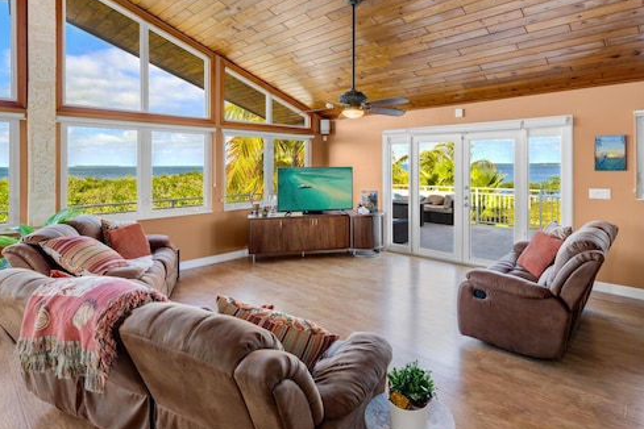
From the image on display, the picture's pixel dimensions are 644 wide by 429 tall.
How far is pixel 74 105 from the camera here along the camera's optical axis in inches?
209

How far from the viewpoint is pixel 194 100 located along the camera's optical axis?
6441mm

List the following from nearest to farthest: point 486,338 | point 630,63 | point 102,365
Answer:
point 102,365
point 486,338
point 630,63

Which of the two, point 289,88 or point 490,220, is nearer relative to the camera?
point 490,220

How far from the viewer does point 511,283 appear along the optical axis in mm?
3146

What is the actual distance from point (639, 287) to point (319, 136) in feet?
18.2

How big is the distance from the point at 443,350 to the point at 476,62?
341cm

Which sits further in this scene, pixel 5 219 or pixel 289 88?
pixel 289 88

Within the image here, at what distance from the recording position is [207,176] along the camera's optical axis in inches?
262

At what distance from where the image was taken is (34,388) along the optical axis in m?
2.55

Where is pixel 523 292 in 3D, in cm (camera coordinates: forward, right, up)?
(307, 152, -59)

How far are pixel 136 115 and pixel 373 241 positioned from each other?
155 inches

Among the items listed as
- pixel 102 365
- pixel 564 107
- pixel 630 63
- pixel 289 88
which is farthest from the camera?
pixel 289 88

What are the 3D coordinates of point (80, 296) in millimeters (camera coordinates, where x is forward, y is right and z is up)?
(1807, -985, -340)

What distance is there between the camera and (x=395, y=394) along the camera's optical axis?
150 centimetres

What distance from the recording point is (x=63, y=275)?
2.54 meters

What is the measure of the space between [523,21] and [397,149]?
331 cm

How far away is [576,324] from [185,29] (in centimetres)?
596

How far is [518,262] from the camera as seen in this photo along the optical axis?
393cm

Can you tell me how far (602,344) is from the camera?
10.9 ft

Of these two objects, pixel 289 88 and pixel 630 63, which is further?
pixel 289 88

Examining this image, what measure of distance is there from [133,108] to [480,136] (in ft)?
15.7

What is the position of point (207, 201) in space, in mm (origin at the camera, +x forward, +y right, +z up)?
(6681, -1752, 189)
